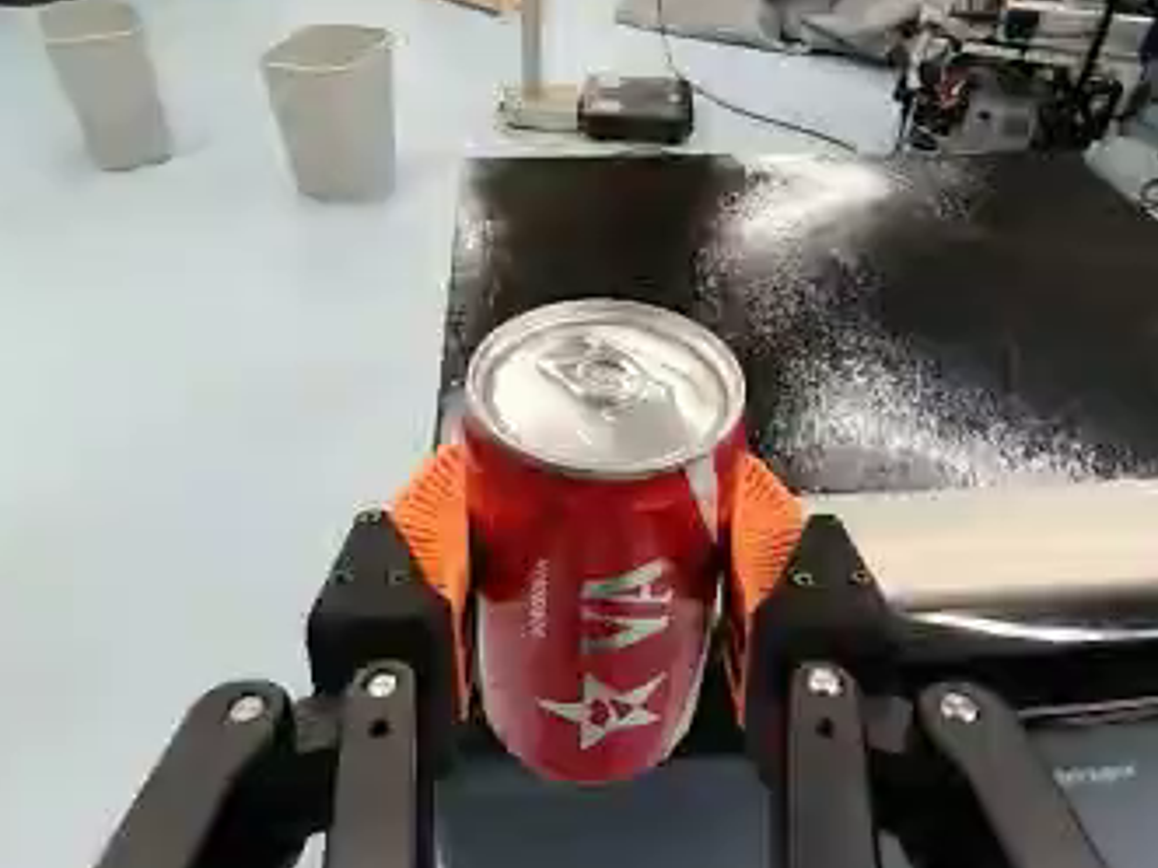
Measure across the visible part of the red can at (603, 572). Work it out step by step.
Physical size ≈ 12.1 cm
Edges: (603, 302), (603, 778)
Size in pixels = 778 - 302 = 476 px
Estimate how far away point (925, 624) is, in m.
0.31
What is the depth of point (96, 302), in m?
1.80
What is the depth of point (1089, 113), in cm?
222.2
